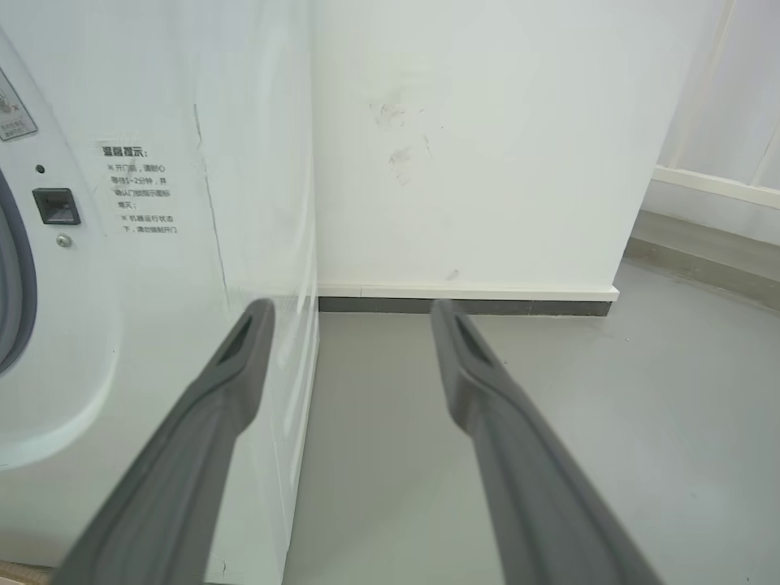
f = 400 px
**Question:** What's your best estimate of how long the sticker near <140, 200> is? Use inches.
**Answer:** 2.0 in

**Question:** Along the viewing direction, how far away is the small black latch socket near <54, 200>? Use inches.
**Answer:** 9.2 in

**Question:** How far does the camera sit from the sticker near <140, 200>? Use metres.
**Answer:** 0.212 m

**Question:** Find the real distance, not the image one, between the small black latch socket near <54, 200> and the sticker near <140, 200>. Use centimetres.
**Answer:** 6.9 cm

